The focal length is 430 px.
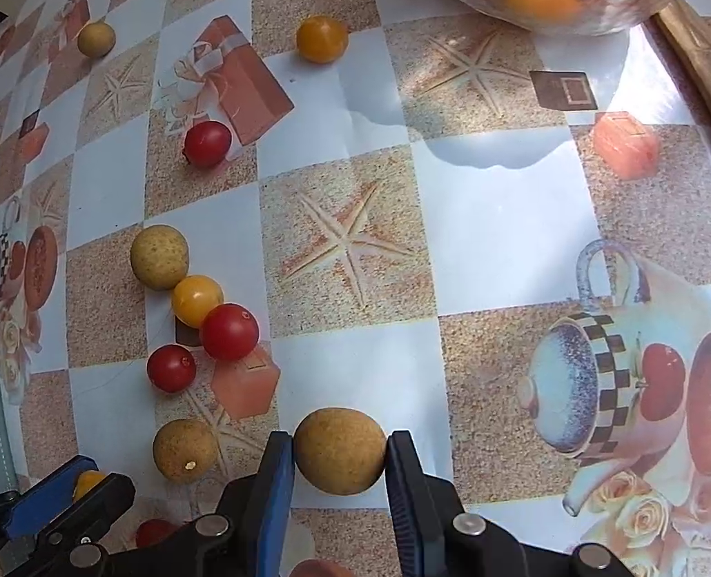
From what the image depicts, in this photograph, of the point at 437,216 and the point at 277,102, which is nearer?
the point at 437,216

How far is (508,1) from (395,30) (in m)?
0.056

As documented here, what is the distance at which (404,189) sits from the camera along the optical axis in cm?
15.3

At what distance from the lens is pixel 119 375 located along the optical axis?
0.580ft

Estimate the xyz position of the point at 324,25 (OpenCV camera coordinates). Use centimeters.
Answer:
(-1.2, -11.1, 15.4)

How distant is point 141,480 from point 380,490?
0.378ft

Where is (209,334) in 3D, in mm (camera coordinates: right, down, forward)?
(-53, 16, 146)

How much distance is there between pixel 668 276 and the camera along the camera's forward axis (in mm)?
123

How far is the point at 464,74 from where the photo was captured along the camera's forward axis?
0.153 m

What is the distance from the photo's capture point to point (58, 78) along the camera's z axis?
23.7 cm

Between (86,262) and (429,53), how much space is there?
0.195m

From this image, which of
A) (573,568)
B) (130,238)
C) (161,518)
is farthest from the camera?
(130,238)

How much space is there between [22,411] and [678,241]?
0.348 metres

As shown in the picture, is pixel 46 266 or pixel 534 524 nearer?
pixel 534 524

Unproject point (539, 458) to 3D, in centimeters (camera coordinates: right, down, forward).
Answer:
(6.3, 5.6, 12.6)

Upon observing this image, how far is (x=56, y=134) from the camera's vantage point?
22.2 cm

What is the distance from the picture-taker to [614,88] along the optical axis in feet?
0.449

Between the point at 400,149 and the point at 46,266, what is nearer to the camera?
the point at 400,149

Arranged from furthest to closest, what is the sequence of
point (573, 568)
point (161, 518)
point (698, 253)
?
point (161, 518), point (698, 253), point (573, 568)

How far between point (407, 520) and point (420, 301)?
8.2cm

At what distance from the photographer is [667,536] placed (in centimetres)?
10.6

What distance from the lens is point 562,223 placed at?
0.447ft

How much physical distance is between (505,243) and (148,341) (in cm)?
15.4
